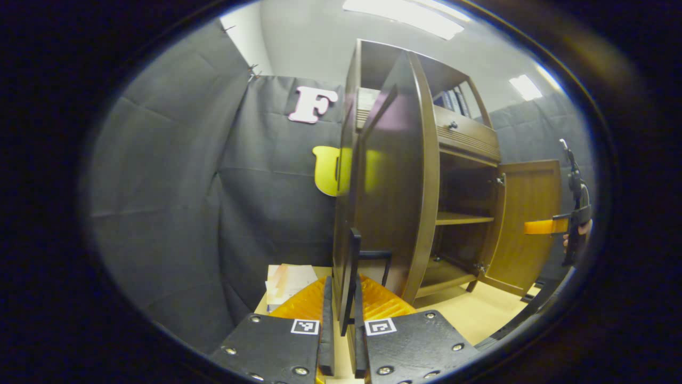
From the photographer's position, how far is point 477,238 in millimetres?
525

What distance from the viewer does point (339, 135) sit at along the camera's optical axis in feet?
3.18

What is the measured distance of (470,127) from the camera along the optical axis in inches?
16.36

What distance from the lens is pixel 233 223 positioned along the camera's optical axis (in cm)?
73.4

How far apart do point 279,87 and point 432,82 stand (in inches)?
37.77

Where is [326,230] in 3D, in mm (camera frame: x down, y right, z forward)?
(221, -73, 916)

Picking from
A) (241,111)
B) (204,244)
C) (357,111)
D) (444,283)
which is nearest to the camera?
(357,111)

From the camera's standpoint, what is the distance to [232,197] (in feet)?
2.44

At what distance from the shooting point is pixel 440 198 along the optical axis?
2.542ft

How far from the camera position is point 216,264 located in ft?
1.93

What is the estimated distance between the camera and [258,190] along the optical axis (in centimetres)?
80.7

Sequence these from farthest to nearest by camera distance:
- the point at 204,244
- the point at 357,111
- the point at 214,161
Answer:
the point at 214,161, the point at 204,244, the point at 357,111

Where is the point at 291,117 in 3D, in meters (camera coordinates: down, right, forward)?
(-0.528, -0.290, 0.895)

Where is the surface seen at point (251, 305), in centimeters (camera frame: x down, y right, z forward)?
(78.3, -54.8, 73.9)

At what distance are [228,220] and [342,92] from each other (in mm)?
1157

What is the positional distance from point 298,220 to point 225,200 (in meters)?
0.41

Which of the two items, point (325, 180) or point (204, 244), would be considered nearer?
point (204, 244)

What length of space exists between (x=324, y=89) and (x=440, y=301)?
1495 millimetres

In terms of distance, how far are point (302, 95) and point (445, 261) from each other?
1.38 meters

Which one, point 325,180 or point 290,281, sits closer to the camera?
point 290,281

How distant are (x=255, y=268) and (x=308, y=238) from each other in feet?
1.22

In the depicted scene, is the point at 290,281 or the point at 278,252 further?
the point at 278,252

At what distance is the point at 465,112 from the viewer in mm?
568
